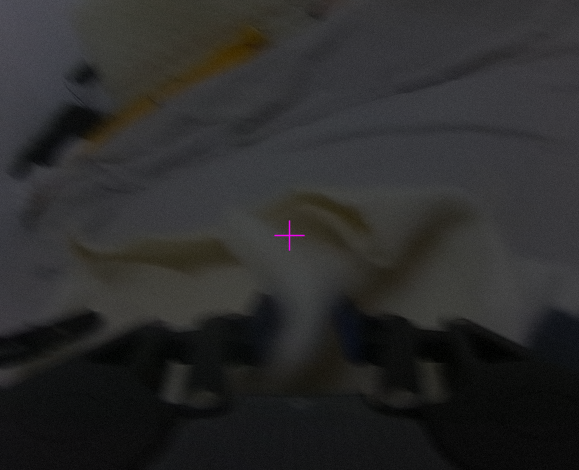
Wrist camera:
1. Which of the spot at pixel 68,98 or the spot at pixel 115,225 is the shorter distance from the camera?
The spot at pixel 115,225
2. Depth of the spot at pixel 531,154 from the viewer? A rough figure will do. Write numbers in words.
Twenty-three centimetres
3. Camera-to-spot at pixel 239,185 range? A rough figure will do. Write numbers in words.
Thirty-eight centimetres
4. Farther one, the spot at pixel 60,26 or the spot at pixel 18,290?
The spot at pixel 60,26
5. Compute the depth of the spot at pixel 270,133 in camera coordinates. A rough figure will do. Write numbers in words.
Forty-four centimetres
